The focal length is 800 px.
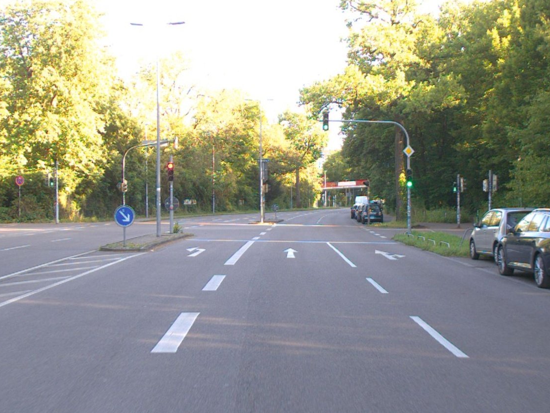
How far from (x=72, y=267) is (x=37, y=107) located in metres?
37.4

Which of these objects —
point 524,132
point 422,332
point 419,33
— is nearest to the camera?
point 422,332

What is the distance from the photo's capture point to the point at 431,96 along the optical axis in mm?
50353

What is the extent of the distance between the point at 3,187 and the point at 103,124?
10.1 m

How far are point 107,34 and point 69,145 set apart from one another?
7.85m

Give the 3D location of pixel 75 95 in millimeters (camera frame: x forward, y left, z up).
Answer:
(53708, 13405, 7082)

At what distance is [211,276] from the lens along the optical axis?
17173 mm

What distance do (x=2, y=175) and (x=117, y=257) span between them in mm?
32778

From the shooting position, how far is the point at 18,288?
1445 centimetres

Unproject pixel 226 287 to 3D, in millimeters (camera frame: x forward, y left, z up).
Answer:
(14909, 915, -1435)

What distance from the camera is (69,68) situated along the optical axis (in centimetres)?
5278

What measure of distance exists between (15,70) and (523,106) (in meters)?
33.7

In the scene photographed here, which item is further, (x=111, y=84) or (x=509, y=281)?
(x=111, y=84)

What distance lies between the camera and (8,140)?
53180 mm

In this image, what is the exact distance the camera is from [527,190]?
31.5 m

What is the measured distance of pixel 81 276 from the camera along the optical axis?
16.8m

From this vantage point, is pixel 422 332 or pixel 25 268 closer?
pixel 422 332

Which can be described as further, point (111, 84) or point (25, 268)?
point (111, 84)

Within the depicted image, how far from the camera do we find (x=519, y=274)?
717 inches

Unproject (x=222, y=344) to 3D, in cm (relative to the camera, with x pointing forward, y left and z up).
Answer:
(880, 58, -145)

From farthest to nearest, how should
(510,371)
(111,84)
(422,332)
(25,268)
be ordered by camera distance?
(111,84)
(25,268)
(422,332)
(510,371)

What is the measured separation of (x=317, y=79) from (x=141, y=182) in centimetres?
2340

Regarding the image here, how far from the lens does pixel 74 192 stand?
58858mm
